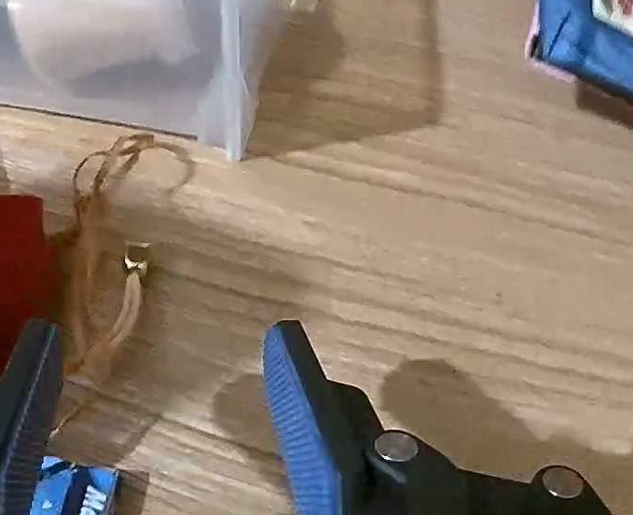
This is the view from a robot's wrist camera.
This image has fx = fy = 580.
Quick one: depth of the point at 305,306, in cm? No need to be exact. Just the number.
18

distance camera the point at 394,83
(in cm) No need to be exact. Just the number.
25

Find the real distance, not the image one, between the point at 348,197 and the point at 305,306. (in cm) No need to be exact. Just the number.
5

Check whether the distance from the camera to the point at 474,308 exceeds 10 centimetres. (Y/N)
Y

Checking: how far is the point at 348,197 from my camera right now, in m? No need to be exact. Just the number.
0.21

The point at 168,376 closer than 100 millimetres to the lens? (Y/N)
N

